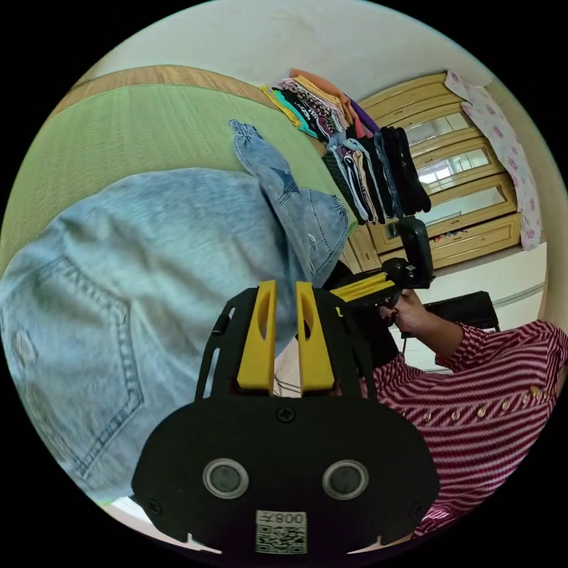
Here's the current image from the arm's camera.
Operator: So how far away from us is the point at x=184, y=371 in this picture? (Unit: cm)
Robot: 15.5 centimetres
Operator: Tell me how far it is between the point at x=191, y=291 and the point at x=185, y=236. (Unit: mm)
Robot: 74 millimetres
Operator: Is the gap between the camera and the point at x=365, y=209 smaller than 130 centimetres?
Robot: Yes
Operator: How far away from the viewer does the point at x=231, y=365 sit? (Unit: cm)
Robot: 6.7 centimetres
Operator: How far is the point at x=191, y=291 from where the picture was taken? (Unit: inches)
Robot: 7.2 inches
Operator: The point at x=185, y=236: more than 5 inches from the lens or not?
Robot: Yes
